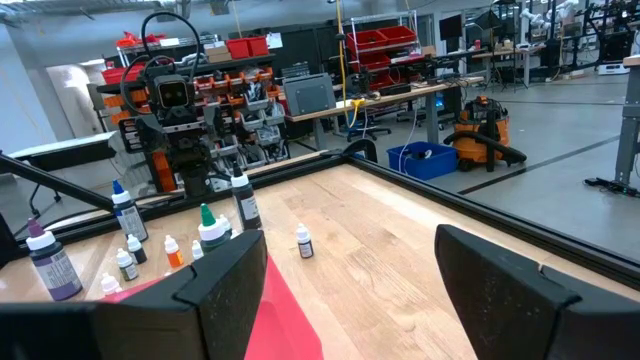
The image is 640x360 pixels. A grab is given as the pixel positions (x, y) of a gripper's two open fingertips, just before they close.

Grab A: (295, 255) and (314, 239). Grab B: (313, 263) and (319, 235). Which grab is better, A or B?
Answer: A

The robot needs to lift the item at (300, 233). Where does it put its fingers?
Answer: [[292, 249], [319, 243]]

